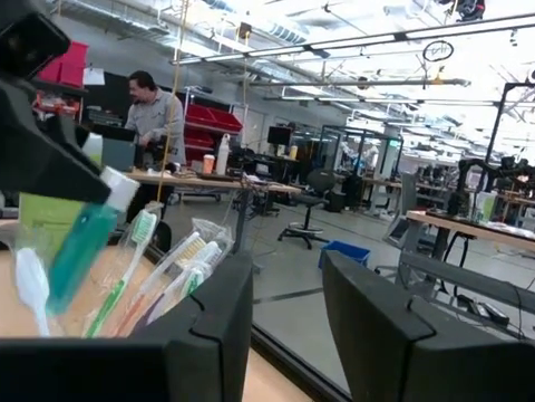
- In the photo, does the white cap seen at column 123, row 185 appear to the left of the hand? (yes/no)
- Yes
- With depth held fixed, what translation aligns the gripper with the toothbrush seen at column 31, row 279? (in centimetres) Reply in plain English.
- Pointing the fingers straight at the toothbrush seen at column 31, row 279 calls for a shift of 12.0 cm left and 4.2 cm down.
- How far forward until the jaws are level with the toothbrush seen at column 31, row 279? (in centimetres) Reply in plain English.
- Along where the gripper points, the separation between its tips and the toothbrush seen at column 31, row 279 is 5.7 cm.
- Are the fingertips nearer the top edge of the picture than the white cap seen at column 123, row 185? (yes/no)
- No.
